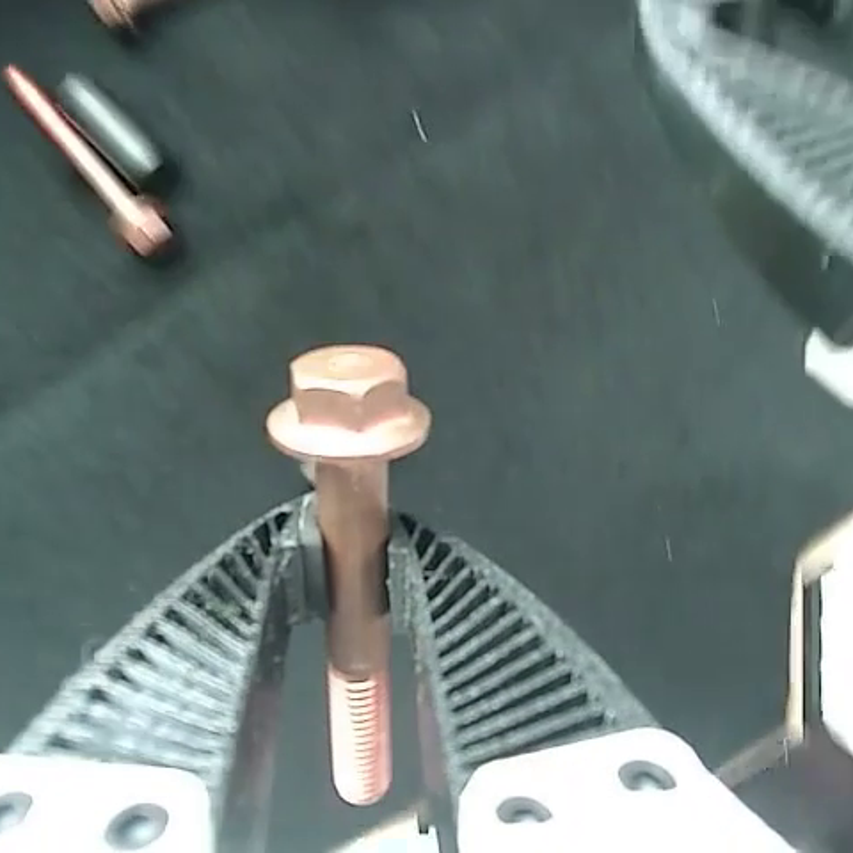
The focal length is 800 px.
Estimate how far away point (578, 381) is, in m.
0.305
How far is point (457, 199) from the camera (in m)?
0.302
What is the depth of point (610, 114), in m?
0.307
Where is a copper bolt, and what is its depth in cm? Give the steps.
Position in the image: (137, 221)
Edges: (4, 71), (162, 246)
Span in pixels = √((162 − 4)² + (246 − 71)²) = 236 px
True span ≈ 8.4 cm
Distance = focal length × true span / span in pixels = 800 × 8.4 / 236 = 28.5 cm
